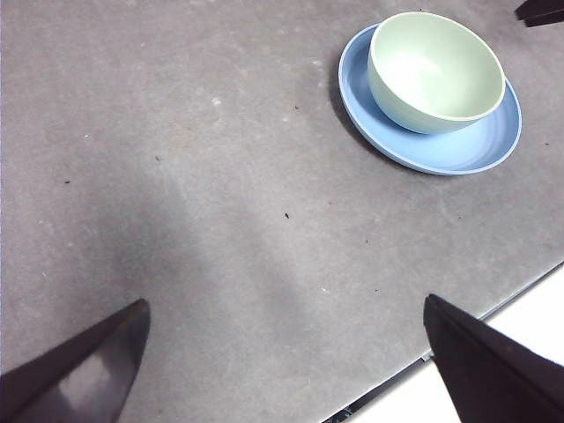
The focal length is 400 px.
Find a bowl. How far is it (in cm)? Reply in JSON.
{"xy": [437, 78], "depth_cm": 45.8}
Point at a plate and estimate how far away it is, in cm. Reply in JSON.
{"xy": [477, 147], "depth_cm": 42.1}
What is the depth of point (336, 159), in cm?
38.4
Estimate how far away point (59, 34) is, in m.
0.390
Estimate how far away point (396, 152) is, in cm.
37.5
